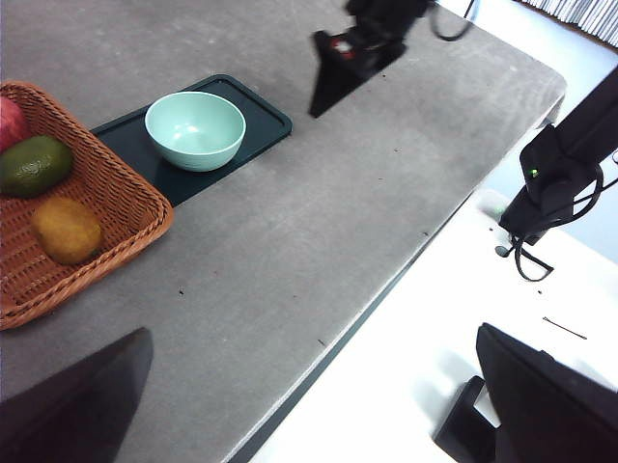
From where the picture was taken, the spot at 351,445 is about 414 mm away.
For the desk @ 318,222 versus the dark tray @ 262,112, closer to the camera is the desk.
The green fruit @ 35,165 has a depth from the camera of 462 mm.
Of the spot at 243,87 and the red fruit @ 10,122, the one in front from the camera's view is the red fruit @ 10,122.
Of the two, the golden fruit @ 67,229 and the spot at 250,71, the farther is the spot at 250,71.
